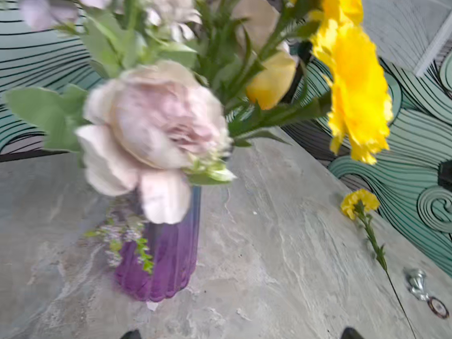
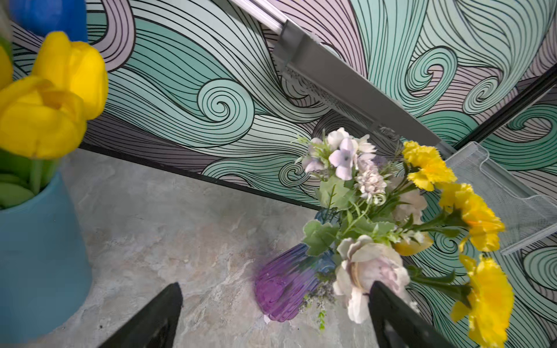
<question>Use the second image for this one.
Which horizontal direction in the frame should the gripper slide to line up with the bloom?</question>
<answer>right</answer>
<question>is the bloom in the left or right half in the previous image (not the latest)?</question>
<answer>left</answer>
